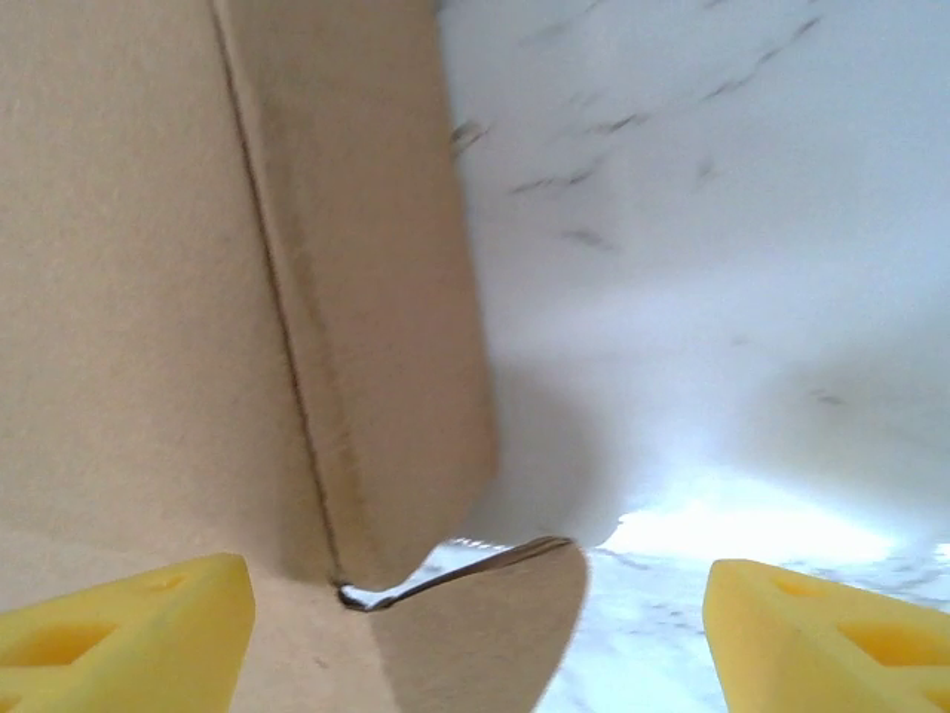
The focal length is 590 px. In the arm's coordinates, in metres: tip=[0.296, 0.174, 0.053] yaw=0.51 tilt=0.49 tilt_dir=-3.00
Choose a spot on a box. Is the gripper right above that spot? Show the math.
Box: at (242, 349)
Where the gripper would land: (565, 479)
Error right in the picture ≈ -0.034 m
Error up in the picture ≈ 0.038 m
Picture right, in the arm's axes = (cos(yaw), sin(yaw)) = (cos(0.51), sin(0.51)) = (0.873, 0.488)
Picture up, in the arm's axes = (-sin(yaw), cos(yaw)) = (-0.488, 0.873)
Move = error right · picture right + error up · picture up = -0.034 · (0.873, 0.488) + 0.038 · (-0.488, 0.873) = (-0.048, 0.017) m
Target = tip + move = (0.296, 0.174) + (-0.048, 0.017) = (0.248, 0.191) m
Distance to move = √((-0.048)² + 0.017²) = 0.051 m
Lined up (within 0.02 m)? 0.051 ≥ 0.02, so no
